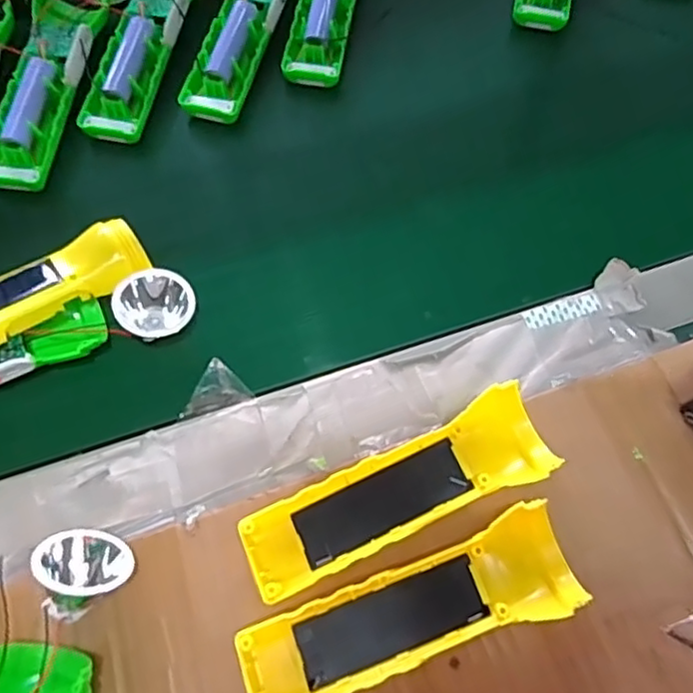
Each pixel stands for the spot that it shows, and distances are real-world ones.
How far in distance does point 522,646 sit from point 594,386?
143mm

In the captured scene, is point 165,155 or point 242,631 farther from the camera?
point 165,155

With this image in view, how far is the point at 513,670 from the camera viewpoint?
320 mm

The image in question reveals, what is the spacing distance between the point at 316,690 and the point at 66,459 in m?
0.18

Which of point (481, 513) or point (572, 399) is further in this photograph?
point (572, 399)

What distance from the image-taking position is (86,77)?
44.8cm

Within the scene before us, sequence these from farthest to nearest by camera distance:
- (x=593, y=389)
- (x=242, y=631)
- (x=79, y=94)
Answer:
(x=79, y=94) > (x=593, y=389) > (x=242, y=631)

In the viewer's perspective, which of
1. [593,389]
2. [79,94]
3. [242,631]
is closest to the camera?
[242,631]

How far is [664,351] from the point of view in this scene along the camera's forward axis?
374mm

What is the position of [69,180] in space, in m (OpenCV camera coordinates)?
(-0.190, -0.116, 0.447)

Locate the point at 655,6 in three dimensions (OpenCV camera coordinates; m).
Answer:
(0.259, -0.285, 0.501)

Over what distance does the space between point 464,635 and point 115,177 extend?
358mm

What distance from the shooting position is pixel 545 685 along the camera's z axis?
1.042 feet

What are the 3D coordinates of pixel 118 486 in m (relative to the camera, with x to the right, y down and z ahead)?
(-0.122, 0.074, 0.361)

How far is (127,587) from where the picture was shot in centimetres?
34.0

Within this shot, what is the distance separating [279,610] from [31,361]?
0.630 feet

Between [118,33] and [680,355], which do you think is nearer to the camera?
[680,355]

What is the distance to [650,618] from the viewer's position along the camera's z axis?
1.057 ft

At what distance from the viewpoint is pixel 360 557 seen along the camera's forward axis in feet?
1.07

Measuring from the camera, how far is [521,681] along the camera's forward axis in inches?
12.55

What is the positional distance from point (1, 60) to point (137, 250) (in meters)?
0.20

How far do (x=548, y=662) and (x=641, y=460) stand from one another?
4.54 inches

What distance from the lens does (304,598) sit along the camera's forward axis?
0.32m
